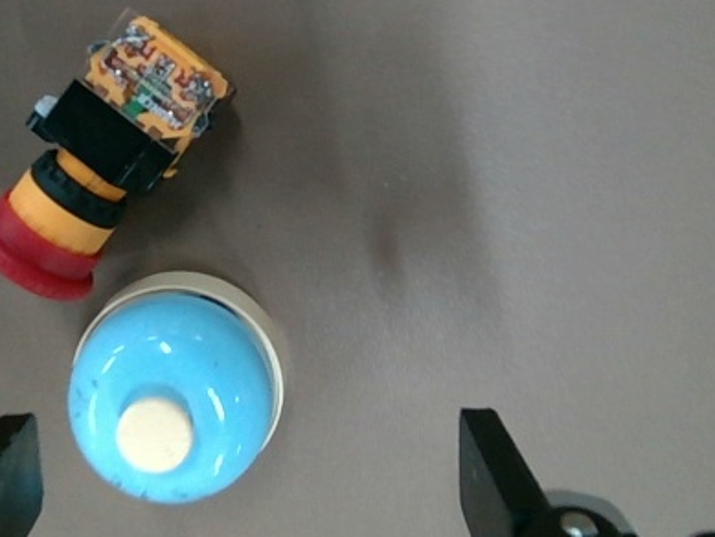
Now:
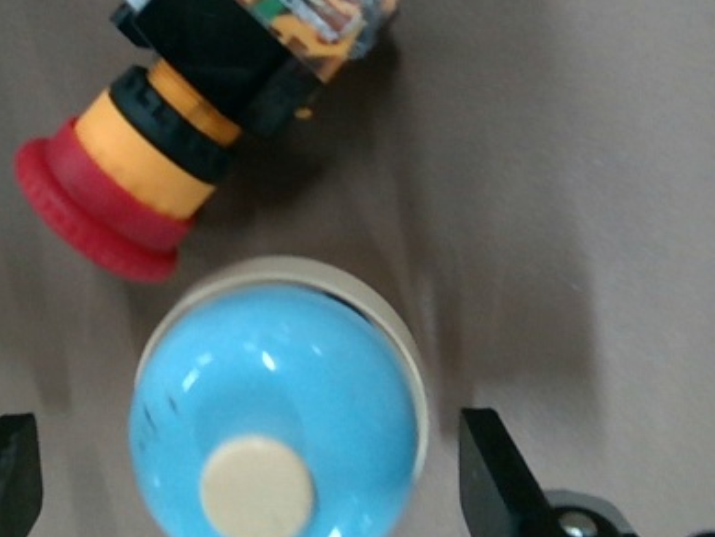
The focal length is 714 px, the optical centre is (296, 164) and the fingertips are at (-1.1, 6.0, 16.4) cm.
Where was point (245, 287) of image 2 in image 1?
[143, 297]
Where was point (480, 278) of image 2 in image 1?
[316, 273]
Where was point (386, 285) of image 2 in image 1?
[249, 284]
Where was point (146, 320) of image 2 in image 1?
[77, 328]
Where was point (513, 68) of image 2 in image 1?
[322, 124]
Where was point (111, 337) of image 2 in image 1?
[51, 342]
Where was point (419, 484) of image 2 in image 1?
[282, 422]
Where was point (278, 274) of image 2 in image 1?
[166, 286]
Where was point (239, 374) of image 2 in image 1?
[143, 358]
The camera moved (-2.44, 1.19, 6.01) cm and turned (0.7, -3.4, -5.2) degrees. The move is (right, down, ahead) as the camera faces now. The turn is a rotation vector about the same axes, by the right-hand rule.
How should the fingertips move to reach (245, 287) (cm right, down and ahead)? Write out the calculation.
Match in image 1: (143, 297)
Lens distortion: small
Corrected for the turn = (143, 297) rotated by (-0.7, 3.4, 5.2) degrees = (175, 292)
Shift in x = 175 − 245 = -70 px
Pixels from centre = 175 − 296 = -121 px
Depth = (focal length × move right − pixels from centre × move ahead) / shift = (714 × (-2.44) − (-121) × 6.01) / (-70) = (-1742.16 − (-727.21)) / (-70) = -1014.95 / (-70) = 14.5 cm
Right of the camera = (x − centre x) × depth / focal length = (245 − 296) × 14.5 / 714 = -1.0 cm
Down from the camera = (y − centre y) × depth / focal length = (287 − 164) × 14.5 / 714 = 2.5 cm
From the fingertips = (right, down, depth) − fingertips = (-1.0, 2.5, 14.5) − (-1.1, 6.0, 16.4) = (0.1, -3.5, -1.9) cm
If I closed now, would that point be between the fingertips? no
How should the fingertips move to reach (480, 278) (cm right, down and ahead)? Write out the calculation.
Match in image 1: (316, 273)
Lens distortion: small
Corrected for the turn = (316, 273) rotated by (-0.7, 3.4, 5.2) degrees = (348, 286)
Shift in x = 348 − 480 = -132 px
Pixels from centre = 348 − 296 = 52 px
Depth = (focal length × move right − pixels from centre × move ahead) / shift = (714 × (-2.44) − 52 × 6.01) / (-132) = (-1742.16 − 312.52) / (-132) = -2054.68 / (-132) = 15.6 cm
Right of the camera = (x − centre x) × depth / focal length = (480 − 296) × 15.6 / 714 = 4.0 cm
Down from the camera = (y − centre y) × depth / focal length = (278 − 164) × 15.6 / 714 = 2.5 cm
From the fingertips = (right, down, depth) − fingertips = (4.0, 2.5, 15.6) − (-1.1, 6.0, 16.4) = (5.1, -3.5, -0.8) cm
If I closed now, would that point be between the fingertips? no
